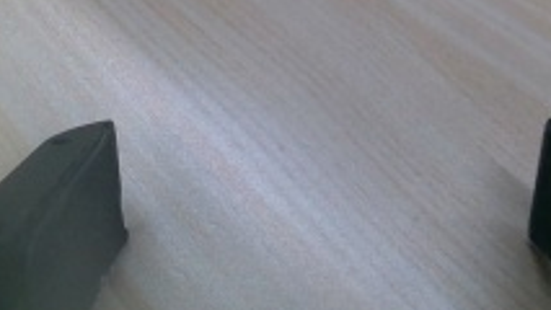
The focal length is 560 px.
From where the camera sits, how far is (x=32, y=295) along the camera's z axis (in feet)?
0.21

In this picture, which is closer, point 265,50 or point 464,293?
point 464,293

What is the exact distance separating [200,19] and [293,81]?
0.089ft

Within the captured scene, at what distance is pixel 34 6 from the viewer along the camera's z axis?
0.13 meters

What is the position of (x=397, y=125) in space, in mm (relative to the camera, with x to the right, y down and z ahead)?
(25, -6, 115)

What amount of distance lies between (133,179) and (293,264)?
1.39 inches

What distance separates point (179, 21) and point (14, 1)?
1.59 inches

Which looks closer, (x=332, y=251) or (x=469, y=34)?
(x=332, y=251)

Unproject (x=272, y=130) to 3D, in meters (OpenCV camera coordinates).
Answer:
(-0.001, -0.005, 0.114)

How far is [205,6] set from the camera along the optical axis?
0.13 meters

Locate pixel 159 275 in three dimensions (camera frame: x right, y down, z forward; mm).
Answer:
(-21, 21, 102)

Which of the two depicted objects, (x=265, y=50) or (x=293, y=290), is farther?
(x=265, y=50)

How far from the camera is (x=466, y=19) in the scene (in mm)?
126

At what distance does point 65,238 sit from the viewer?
0.235 ft

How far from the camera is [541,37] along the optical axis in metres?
0.12

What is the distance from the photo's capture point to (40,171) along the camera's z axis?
74 millimetres

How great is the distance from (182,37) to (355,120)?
43 mm

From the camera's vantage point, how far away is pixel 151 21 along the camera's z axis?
12.7 centimetres

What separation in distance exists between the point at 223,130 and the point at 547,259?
0.07 metres

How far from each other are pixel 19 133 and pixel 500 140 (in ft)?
0.32

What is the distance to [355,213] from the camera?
0.350ft
